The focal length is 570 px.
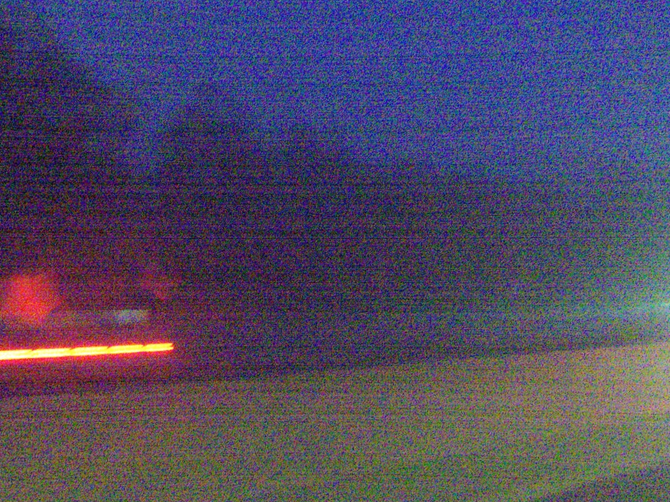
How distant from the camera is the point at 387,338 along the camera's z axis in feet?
15.9

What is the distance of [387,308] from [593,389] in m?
36.9

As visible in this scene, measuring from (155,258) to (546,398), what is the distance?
32.3 metres

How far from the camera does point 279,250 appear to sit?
128 ft

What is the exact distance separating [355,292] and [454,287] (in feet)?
34.8

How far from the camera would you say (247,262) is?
128 ft

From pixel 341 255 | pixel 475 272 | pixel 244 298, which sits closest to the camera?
pixel 244 298

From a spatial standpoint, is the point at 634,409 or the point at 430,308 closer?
the point at 634,409

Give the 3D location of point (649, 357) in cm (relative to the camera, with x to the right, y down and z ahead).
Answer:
(283, 93, 530)

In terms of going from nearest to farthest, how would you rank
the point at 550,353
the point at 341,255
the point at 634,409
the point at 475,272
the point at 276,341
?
the point at 276,341, the point at 550,353, the point at 634,409, the point at 341,255, the point at 475,272

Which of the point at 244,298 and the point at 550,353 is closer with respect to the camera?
the point at 550,353

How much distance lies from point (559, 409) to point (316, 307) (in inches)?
1334

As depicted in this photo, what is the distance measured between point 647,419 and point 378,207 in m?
59.4

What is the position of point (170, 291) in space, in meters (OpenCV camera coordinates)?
(-10.20, 2.38, 34.21)

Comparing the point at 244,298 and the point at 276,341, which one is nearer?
the point at 276,341

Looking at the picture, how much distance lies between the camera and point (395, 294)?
145 feet

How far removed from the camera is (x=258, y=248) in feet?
129

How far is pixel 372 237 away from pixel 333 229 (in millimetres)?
3526

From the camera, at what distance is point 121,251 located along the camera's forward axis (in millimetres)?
33261

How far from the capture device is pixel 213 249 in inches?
1466

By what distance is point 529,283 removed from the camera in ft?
178

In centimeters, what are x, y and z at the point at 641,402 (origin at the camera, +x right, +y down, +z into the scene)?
(263, 126, 505)

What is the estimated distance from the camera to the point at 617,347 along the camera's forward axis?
5.02 meters
